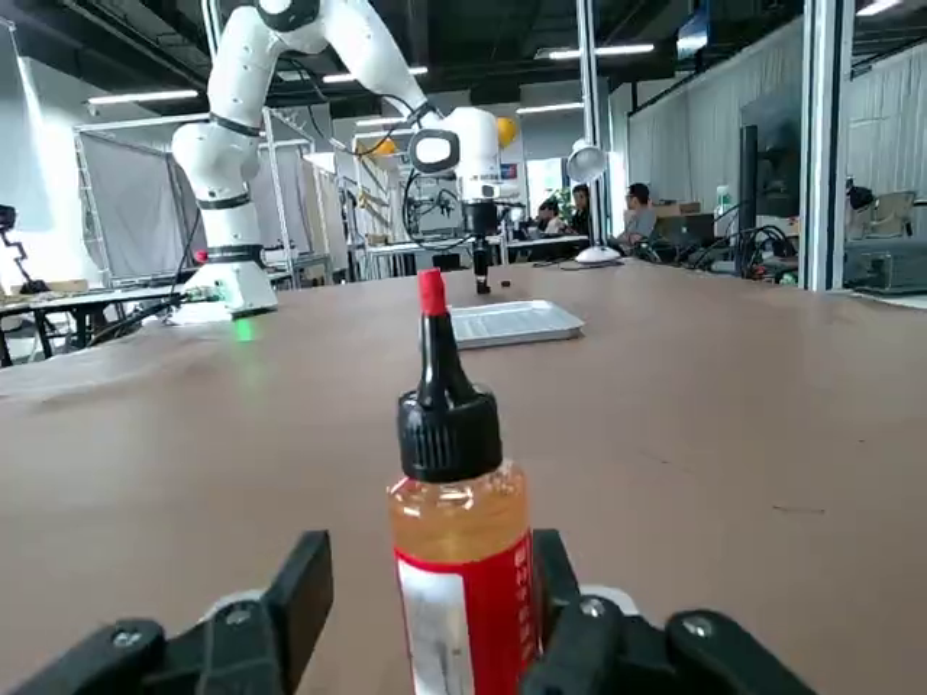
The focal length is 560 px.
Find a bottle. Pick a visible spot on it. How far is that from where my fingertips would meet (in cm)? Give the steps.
Where the fingertips would meet: at (434, 546), depth ≈ 15.6 cm
Bottle: at (458, 506), depth ≈ 11.4 cm
Forward = object depth − fingertip depth = 11.4 − 15.6 = -4.2 cm
Right of the fingertips ≈ 0.7 cm
Down from the fingertips ≈ -2.3 cm
Distance = √(forward² + right² + down²) = √((-4.2)² + 0.7² + (-2.3)²) = 4.8 cm
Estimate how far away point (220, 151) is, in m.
1.113
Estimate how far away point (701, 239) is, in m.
1.564
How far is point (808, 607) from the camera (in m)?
0.191
